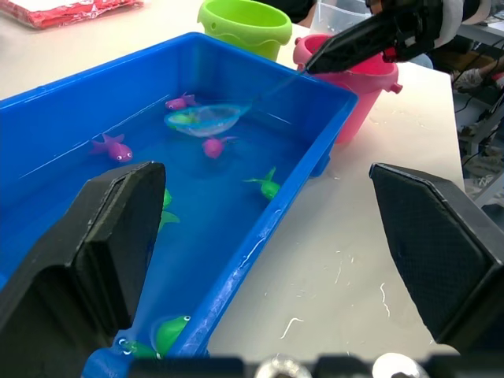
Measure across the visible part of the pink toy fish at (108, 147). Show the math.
True size: about 2.9 cm
Endpoints: (94, 147), (130, 149)
Size in pixels = sqrt((130 - 94)^2 + (149 - 147)^2) = 36 px
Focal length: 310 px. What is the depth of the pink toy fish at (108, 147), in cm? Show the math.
Distance = focal length * true size / size in pixels = 310 * 2.9 / 36 = 25.0 cm
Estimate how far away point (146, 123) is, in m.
0.308
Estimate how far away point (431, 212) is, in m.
0.067
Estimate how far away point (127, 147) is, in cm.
27.0
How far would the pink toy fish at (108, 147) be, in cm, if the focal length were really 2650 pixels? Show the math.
Distance = focal length * true size / size in pixels = 2650 * 2.9 / 36 = 213.5 cm
